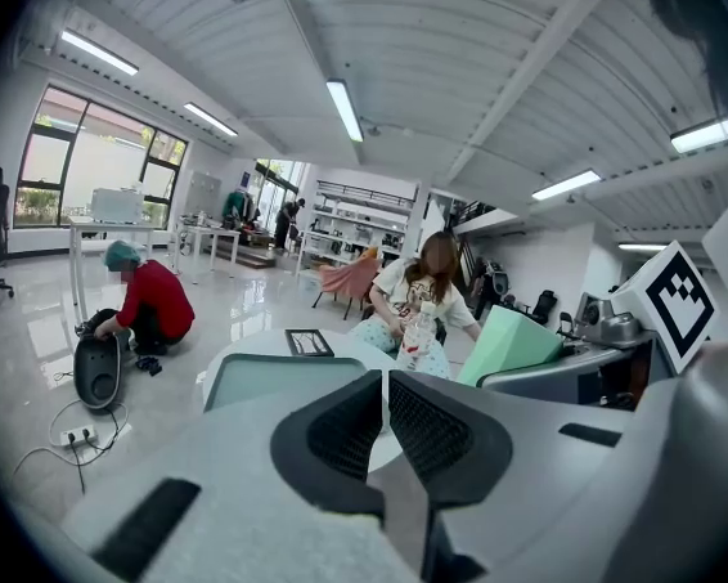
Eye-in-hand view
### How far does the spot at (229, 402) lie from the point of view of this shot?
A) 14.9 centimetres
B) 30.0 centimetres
B

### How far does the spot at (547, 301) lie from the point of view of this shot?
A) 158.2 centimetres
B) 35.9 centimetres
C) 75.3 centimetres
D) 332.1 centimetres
D

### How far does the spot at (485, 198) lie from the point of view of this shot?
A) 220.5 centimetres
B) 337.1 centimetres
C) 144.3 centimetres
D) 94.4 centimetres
B

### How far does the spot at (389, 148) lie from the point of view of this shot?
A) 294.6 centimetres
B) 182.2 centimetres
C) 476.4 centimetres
A

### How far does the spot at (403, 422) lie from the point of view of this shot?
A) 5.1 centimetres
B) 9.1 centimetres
B

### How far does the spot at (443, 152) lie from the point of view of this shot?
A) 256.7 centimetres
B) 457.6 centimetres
A

